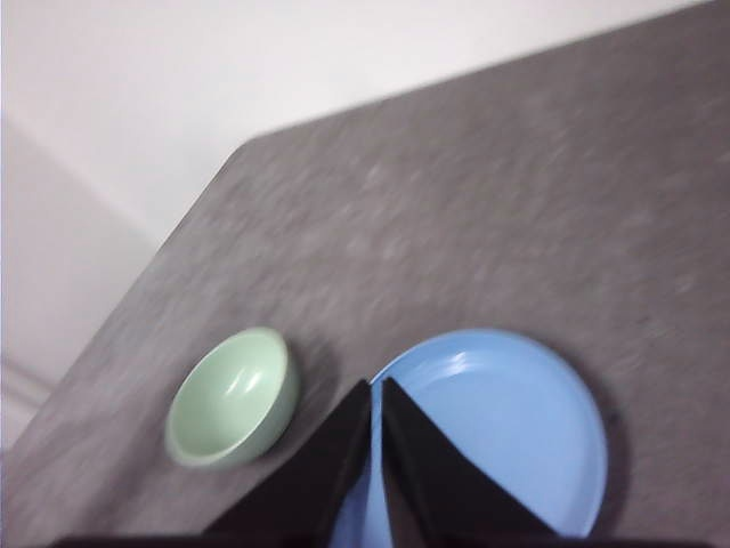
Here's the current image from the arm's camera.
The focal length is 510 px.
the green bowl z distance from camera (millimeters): 539
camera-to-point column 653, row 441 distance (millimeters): 321
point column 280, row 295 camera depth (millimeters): 631
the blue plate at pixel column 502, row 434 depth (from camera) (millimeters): 373
